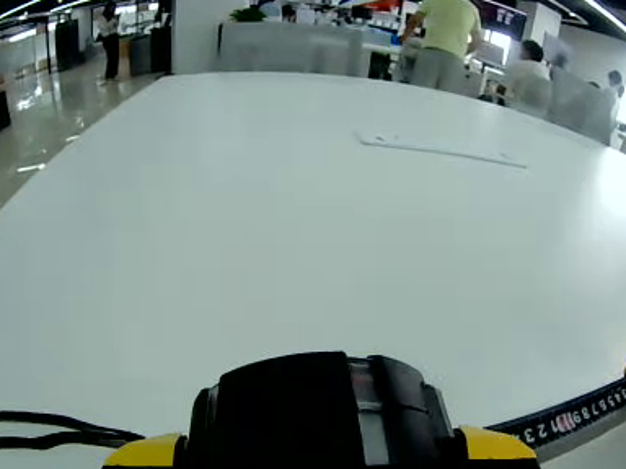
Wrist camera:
<question>In this picture, how far from the camera is the point at (x=111, y=179) (centimeters)? Return JSON.</question>
<answer>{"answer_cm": 33.3}</answer>
<question>How far is the point at (x=486, y=347) to the point at (x=111, y=179) (centimeters)? Return JSON.</question>
<answer>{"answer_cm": 38.7}</answer>
<question>I'd like to know the distance between the point at (x=165, y=206) and the point at (x=434, y=271). (in centimeters) Return JSON.</question>
<answer>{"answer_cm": 23.8}</answer>
